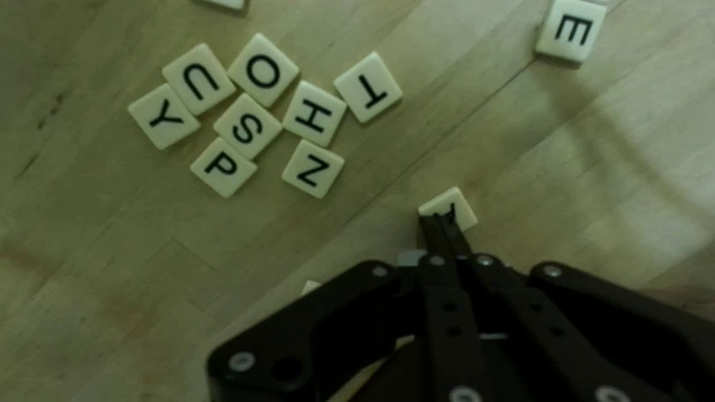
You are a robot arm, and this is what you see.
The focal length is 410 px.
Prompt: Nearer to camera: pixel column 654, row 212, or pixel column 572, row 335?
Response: pixel column 572, row 335

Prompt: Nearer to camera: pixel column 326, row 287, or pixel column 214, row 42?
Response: pixel column 326, row 287

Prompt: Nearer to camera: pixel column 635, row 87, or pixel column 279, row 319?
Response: pixel column 279, row 319

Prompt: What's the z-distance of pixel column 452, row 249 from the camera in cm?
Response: 13.9 cm

